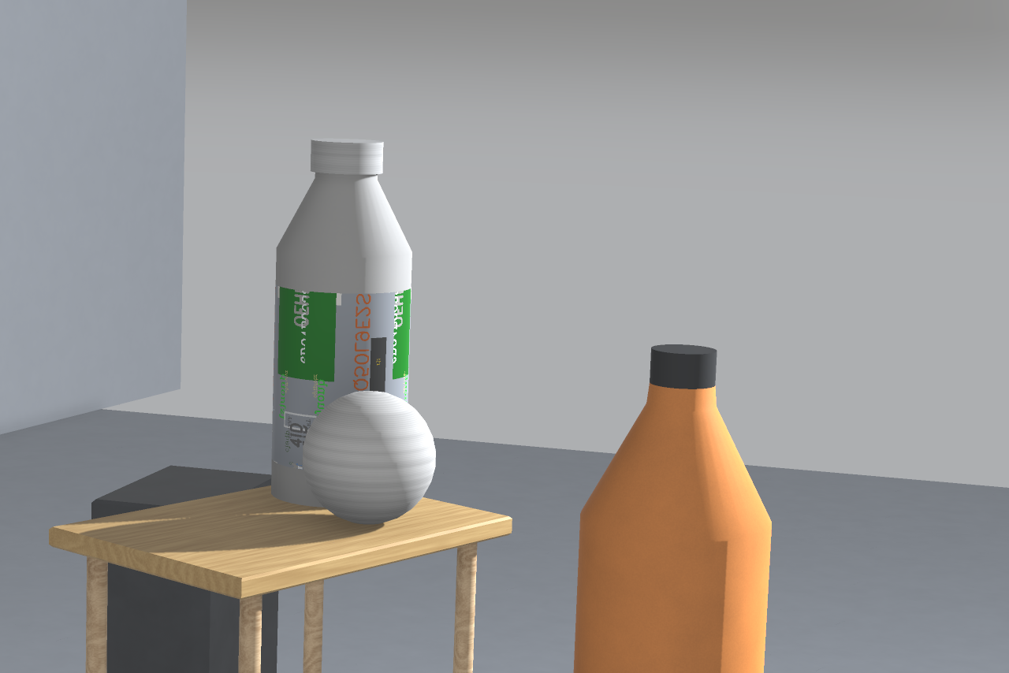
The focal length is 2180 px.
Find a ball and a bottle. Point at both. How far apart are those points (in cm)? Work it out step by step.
Ball: at (369, 457), depth ≈ 84.2 cm
Bottle: at (336, 303), depth ≈ 88.5 cm
Difference across the image ≈ 6.3 cm
Depth difference = 88.5 - 84.2 = 4.3 cm
Distance = √(difference across the image² + depth difference²) = √(6.3² + 4.3²) = 7.6 cm
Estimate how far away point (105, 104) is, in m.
5.950
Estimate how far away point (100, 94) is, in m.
5.925
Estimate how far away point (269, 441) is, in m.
5.685
